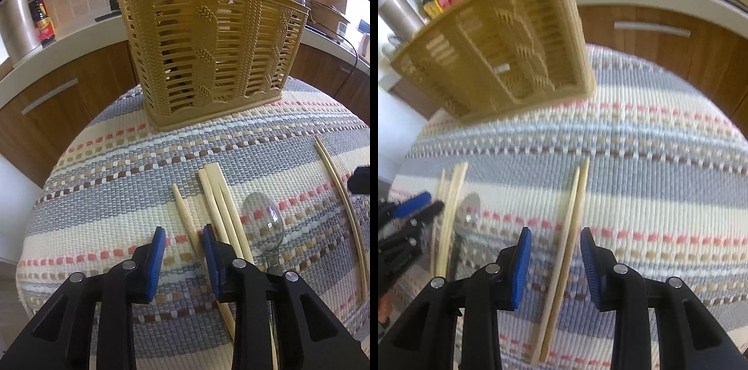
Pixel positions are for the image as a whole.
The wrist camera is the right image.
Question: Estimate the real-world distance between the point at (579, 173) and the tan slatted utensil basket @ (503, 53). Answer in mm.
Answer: It's about 123 mm.

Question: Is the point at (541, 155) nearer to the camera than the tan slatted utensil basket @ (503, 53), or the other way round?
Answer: The tan slatted utensil basket @ (503, 53) is closer.

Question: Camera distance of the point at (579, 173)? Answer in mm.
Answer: It's 160 mm away.

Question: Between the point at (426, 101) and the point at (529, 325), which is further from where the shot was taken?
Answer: The more distant is the point at (426, 101).

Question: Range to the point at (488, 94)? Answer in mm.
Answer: It's 165 mm away.

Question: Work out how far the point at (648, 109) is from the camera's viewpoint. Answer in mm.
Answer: About 162 mm.

